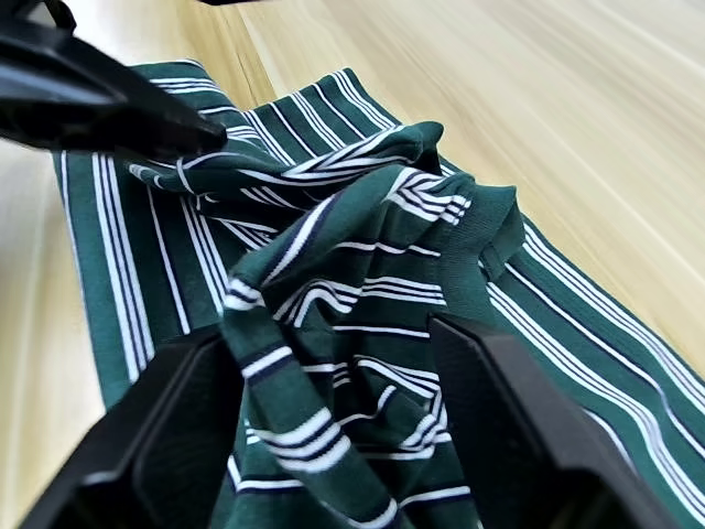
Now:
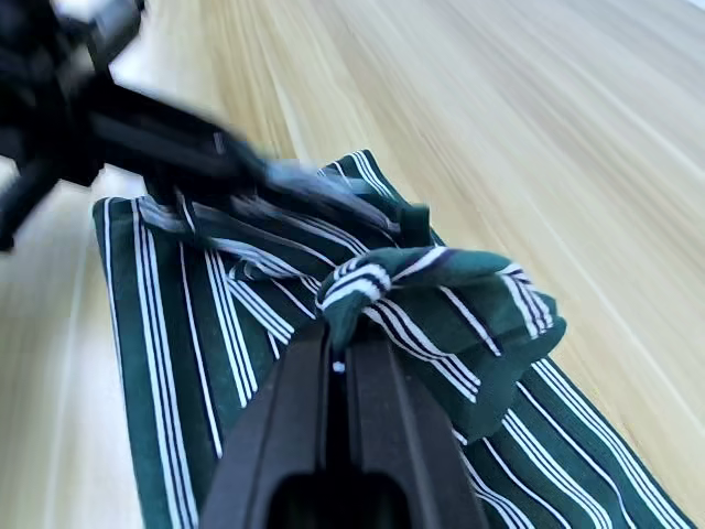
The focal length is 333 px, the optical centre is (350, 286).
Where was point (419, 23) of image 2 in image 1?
out of view
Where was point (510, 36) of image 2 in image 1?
out of view
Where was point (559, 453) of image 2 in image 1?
[588, 351]
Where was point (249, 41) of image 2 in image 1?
out of view
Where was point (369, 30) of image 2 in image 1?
out of view
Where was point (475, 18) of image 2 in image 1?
out of view
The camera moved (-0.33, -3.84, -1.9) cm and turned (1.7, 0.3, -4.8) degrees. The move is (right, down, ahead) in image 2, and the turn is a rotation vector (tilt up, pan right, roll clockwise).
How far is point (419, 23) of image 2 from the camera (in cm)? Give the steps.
In image 1: out of view, so can't triangulate
Estimated depth: about 39.7 cm
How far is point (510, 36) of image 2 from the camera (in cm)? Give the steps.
In image 1: out of view, so can't triangulate
Estimated depth: about 39.1 cm
